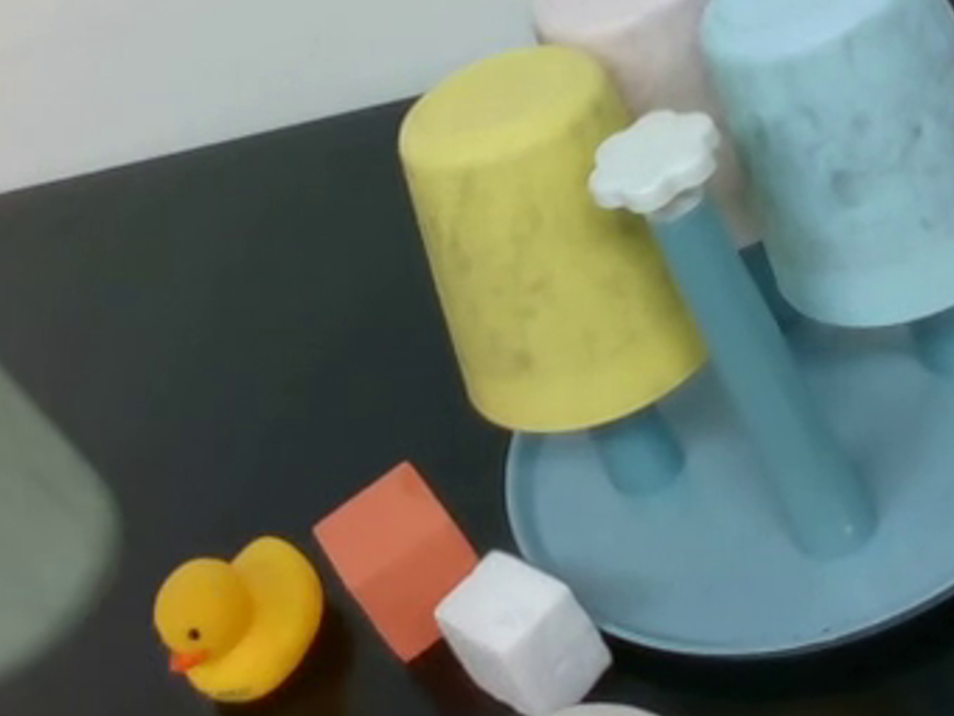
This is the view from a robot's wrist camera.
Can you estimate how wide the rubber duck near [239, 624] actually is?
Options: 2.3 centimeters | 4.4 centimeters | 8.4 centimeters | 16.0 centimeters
4.4 centimeters
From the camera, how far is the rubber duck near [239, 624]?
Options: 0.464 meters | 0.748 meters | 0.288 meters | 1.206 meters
0.464 meters
